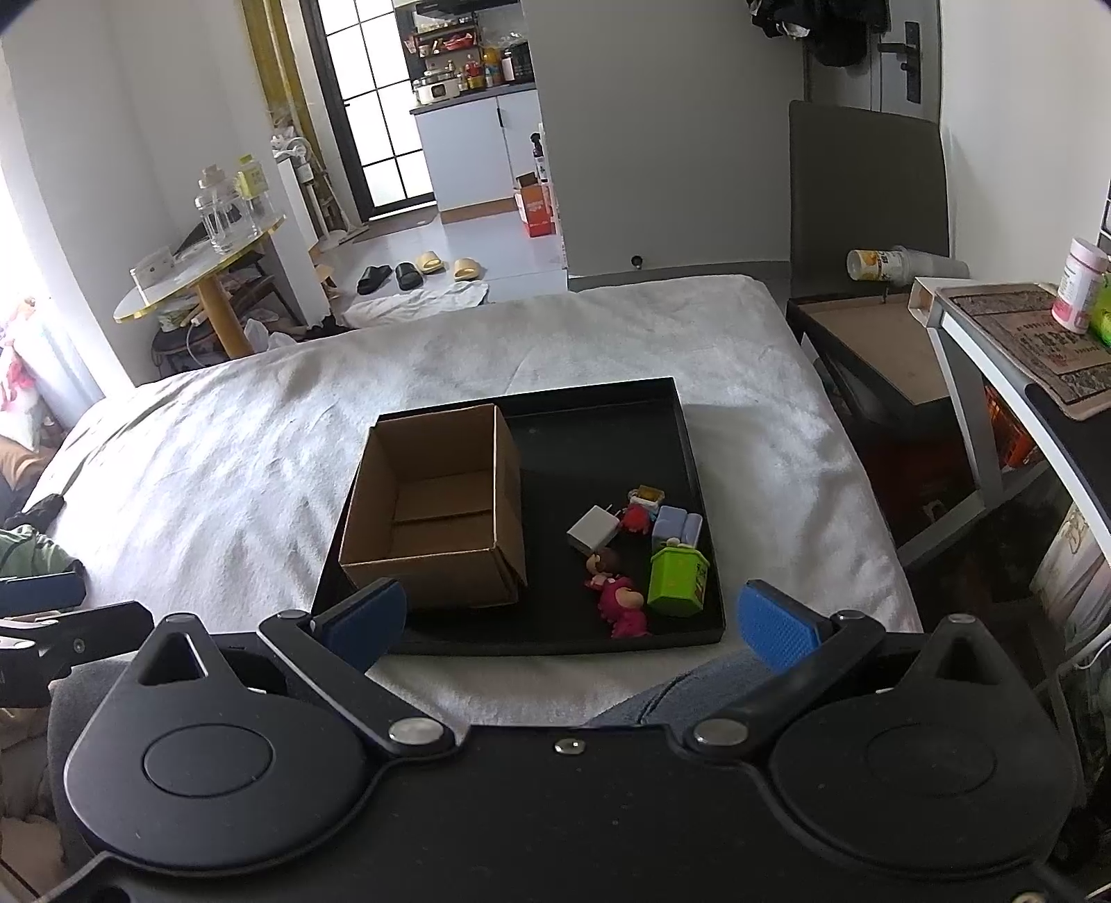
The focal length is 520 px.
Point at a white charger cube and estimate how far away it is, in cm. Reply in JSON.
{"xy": [591, 532], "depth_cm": 49.7}
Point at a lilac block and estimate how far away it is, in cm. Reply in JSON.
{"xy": [677, 526], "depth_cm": 46.2}
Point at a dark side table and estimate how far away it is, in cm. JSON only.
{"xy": [874, 340], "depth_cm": 70.2}
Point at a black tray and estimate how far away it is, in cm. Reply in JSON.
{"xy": [612, 403], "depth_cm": 64.0}
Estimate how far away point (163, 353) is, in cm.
138.0
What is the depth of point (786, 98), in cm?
127.0
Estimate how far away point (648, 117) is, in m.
1.37
